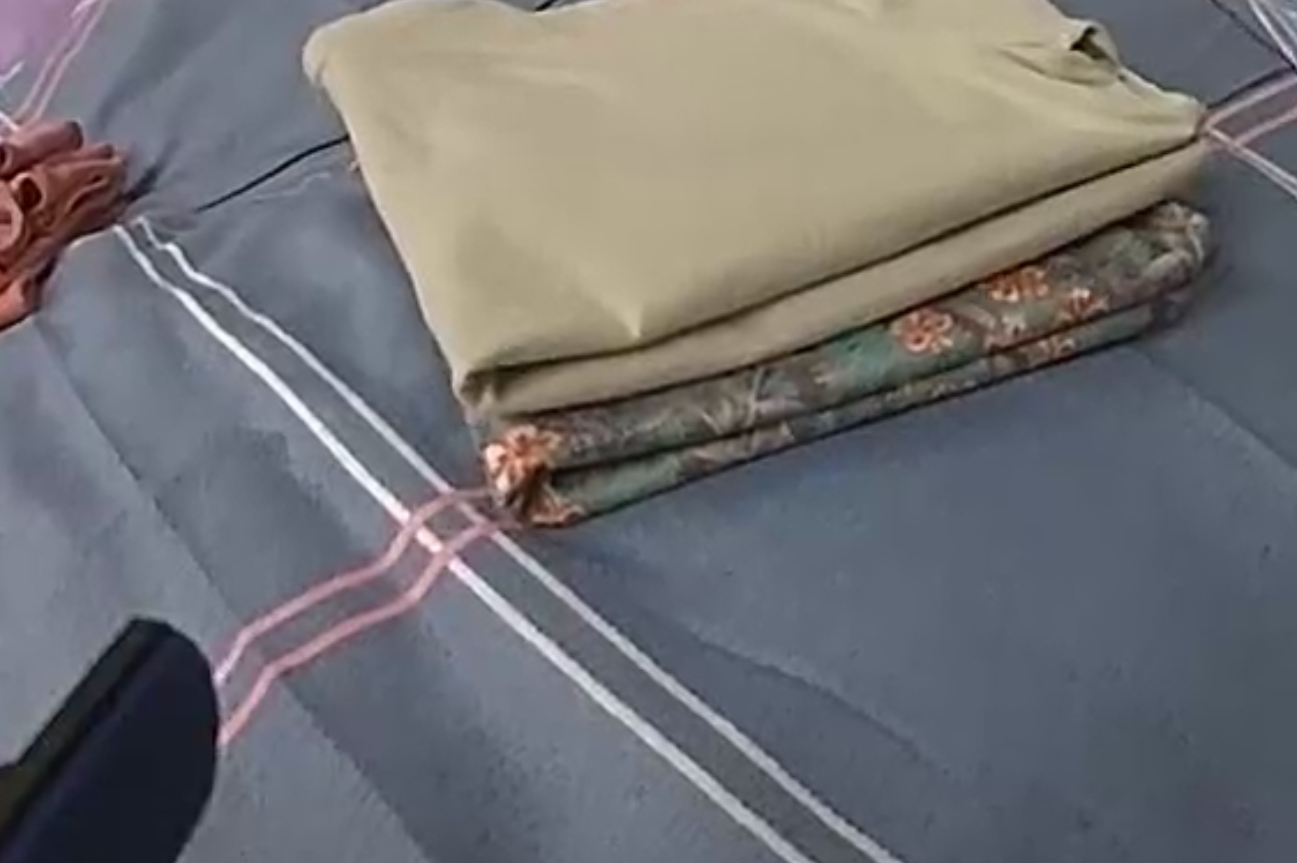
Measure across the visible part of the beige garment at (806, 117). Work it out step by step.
Actual size ~ 22.1 cm
Edges: (390, 232), (1102, 37)
Apparent size = sqrt((1102 - 390)**2 + (232 - 37)**2) = 738 px
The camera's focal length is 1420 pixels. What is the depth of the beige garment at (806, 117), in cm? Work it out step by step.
Depth = focal length * actual size / apparent size = 1420 * 22.1 / 738 = 42.5 cm
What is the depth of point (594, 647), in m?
0.314
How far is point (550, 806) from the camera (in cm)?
28.1
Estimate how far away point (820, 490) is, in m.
0.360
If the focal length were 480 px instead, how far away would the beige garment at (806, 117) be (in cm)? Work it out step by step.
Depth = focal length * actual size / apparent size = 480 * 22.1 / 738 = 14.4 cm
